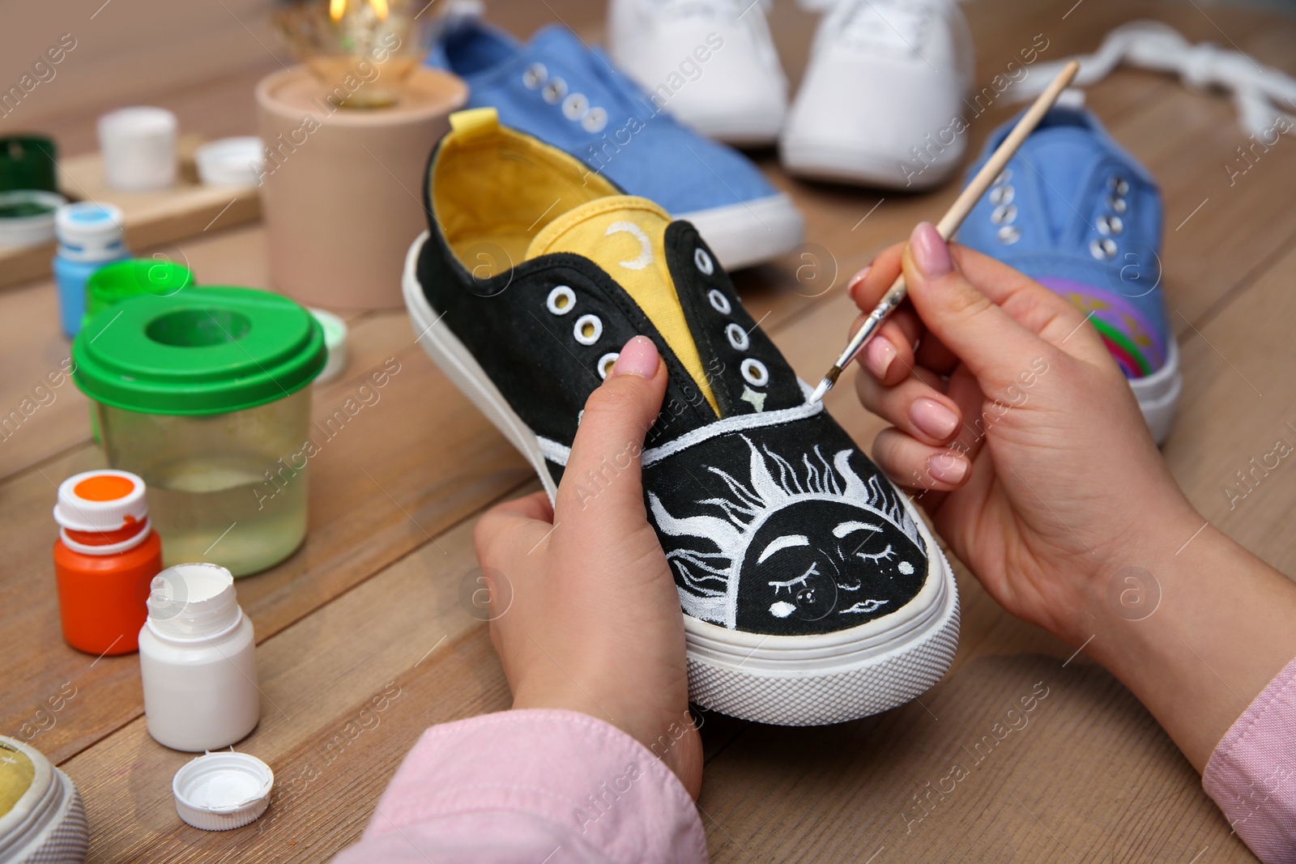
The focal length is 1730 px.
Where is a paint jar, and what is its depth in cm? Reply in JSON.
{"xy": [207, 416], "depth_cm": 54.5}
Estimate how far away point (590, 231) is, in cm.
55.6
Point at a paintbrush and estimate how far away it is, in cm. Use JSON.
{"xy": [952, 220], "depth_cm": 55.8}
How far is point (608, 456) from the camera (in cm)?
48.9
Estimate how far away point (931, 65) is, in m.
0.888
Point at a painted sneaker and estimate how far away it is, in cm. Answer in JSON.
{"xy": [716, 440], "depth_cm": 51.9}
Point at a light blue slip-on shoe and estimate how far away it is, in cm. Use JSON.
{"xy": [619, 134], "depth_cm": 78.3}
